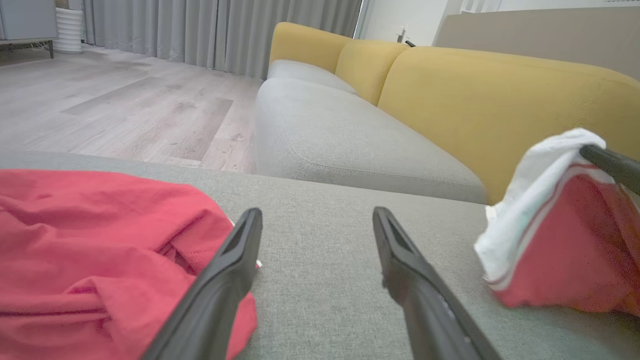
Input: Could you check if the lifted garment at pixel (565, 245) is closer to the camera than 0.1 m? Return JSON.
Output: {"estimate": false}
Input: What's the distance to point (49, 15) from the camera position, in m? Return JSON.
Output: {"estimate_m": 1.98}
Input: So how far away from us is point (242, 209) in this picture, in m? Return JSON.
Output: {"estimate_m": 0.29}
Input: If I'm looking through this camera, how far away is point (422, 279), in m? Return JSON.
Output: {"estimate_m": 0.07}
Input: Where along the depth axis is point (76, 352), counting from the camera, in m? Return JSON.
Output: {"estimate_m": 0.12}
